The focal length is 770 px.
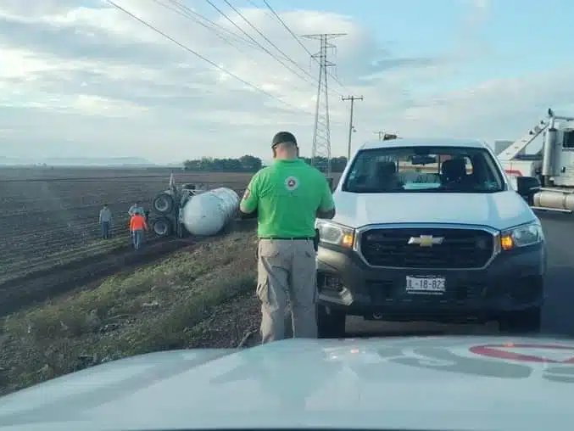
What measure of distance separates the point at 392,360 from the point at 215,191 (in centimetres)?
3302

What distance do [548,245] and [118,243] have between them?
20527 millimetres

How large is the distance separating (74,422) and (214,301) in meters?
7.70

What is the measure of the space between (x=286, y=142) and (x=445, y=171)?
2.42 m

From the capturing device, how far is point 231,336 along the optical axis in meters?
7.91

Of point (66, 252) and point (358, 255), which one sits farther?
point (66, 252)

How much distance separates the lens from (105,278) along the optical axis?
22991 mm

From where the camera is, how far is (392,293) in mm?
6549

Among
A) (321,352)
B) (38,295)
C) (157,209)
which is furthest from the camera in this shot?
(157,209)

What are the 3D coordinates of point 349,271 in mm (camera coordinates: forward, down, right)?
(6582, 480, 534)

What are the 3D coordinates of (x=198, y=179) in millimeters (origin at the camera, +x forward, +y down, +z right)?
(74802, -3507, -8589)

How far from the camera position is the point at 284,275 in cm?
636

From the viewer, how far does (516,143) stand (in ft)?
83.3

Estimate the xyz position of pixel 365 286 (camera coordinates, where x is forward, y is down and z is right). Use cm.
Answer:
(655, 60, 67)

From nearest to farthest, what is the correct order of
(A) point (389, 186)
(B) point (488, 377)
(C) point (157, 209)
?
(B) point (488, 377) < (A) point (389, 186) < (C) point (157, 209)

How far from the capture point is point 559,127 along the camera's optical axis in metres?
23.2

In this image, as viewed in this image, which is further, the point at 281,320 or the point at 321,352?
the point at 281,320

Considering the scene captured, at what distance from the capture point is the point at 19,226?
125 feet

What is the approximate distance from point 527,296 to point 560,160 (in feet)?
58.1

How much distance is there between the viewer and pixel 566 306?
30.5 ft

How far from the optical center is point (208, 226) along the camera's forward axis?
3283 centimetres

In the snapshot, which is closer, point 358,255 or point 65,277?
point 358,255

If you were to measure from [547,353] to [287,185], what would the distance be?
131 inches
